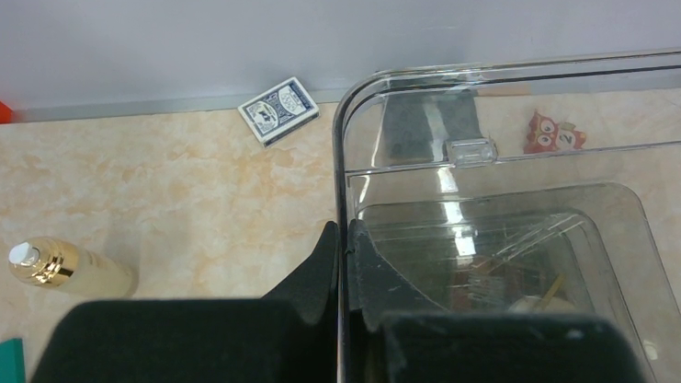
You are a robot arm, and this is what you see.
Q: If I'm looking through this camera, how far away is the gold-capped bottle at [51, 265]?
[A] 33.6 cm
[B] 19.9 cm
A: A
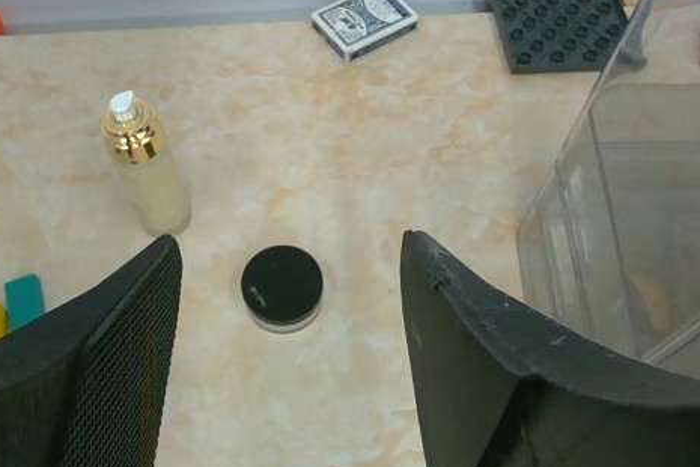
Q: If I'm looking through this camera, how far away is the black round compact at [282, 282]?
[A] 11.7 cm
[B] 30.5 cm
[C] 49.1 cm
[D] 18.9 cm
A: C
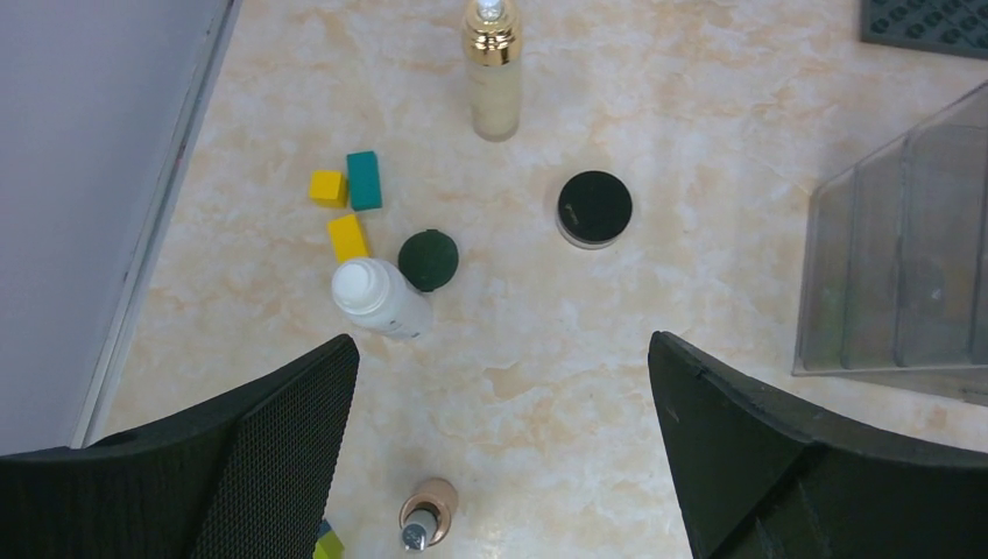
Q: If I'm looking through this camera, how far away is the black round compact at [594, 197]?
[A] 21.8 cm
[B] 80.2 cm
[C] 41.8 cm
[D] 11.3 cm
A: C
